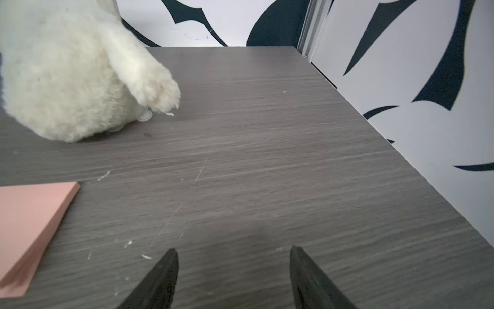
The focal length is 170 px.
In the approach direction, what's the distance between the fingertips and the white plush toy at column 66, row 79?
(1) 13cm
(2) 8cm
2
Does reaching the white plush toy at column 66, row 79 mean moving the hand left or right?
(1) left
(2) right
1
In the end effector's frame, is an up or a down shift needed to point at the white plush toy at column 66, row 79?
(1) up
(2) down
1
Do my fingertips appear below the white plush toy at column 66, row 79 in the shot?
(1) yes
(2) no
1
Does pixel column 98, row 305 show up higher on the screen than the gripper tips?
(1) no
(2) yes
1
